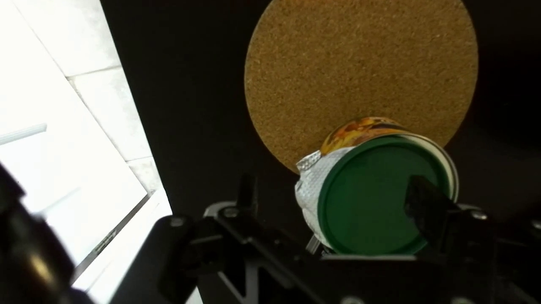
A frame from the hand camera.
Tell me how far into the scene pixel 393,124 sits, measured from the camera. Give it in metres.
0.220 metres.
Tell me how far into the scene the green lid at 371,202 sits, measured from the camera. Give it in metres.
0.200 metres.
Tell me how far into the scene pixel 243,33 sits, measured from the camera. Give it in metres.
0.240 metres.
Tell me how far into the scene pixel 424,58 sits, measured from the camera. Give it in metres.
0.239 metres.
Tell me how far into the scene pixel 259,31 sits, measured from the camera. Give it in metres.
0.235 metres.
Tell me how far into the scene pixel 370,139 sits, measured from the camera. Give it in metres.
0.196 metres.
